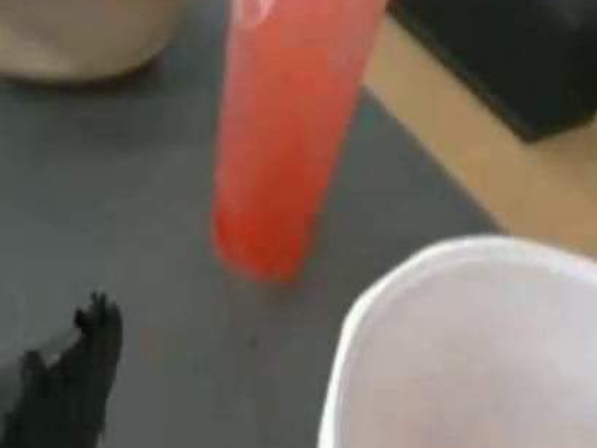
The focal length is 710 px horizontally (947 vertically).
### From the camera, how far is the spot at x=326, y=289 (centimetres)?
roughly 40.9cm

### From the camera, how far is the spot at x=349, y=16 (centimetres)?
roughly 31.6cm

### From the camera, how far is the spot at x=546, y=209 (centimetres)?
roughly 53.8cm

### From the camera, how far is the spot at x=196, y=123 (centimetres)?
roughly 46.9cm

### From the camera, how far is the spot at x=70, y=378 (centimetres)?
roughly 11.3cm

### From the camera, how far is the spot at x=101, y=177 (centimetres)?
roughly 41.7cm

